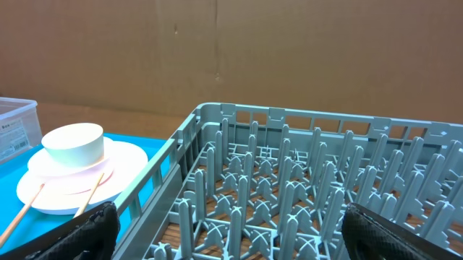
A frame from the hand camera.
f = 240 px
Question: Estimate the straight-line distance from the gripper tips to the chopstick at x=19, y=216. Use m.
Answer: 0.326 metres.

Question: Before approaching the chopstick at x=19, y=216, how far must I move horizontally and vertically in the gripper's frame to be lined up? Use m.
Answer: Left by 0.257 metres; down by 0.144 metres.

